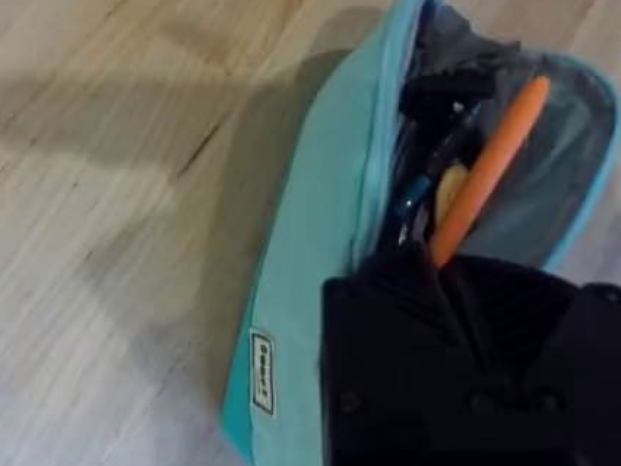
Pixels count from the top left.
Operator: Would you say point (281, 180) is behind point (3, 282), depth-wise, from the camera's view? Return a boolean.
Robot: true
Operator: What is the depth value of the small label at pixel (263, 373)?
Robot: 22 centimeters
Operator: How far does point (253, 409) lie from the point of view of this shot?
Robot: 23 centimeters
Operator: From point (463, 161), how far is the small label at pixel (263, 373)?
Robot: 14 centimeters
Operator: For this image, determine the depth of point (433, 92).
Robot: 26 centimeters
Operator: What's the camera's distance to point (463, 161)?
Robot: 26 centimeters
Operator: If I'm looking through this camera, how far away is point (222, 83)?
Robot: 26 centimeters
Operator: dist point (253, 409) to point (433, 92)?
Robot: 17 centimeters
